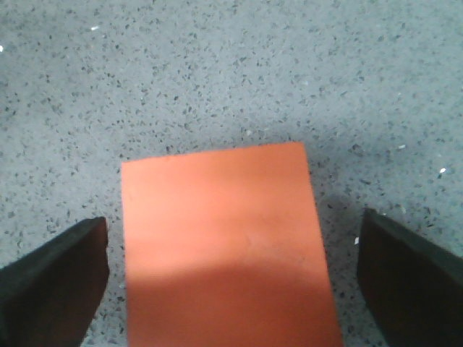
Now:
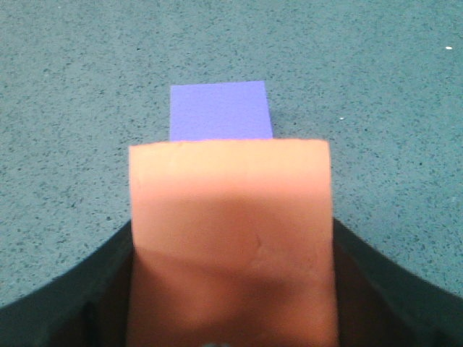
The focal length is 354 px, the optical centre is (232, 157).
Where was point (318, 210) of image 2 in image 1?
moved
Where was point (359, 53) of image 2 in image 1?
out of view
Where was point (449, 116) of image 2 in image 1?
[245, 28]
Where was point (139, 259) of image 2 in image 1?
moved
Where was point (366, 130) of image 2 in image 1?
[119, 46]
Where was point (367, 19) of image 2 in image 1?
out of view
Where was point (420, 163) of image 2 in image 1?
[177, 97]
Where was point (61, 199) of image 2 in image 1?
out of view
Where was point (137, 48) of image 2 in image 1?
out of view
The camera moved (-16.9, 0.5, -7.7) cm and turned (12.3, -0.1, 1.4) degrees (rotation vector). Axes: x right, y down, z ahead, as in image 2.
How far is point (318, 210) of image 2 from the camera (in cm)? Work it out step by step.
In image 1: it moved, so can't triangulate
Depth by eye ≈ 9.6 cm
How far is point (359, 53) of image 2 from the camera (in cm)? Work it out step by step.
In image 1: out of view, so can't triangulate
Depth by eye ≈ 32.5 cm
